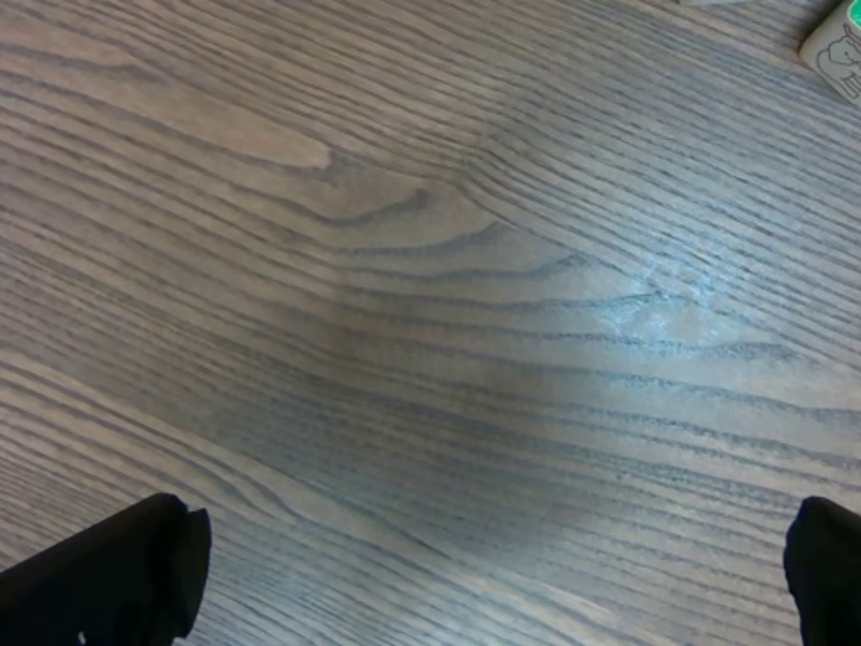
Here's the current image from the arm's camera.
The tan block located at [842, 54] lies roughly 19.9 cm from the fingertips.
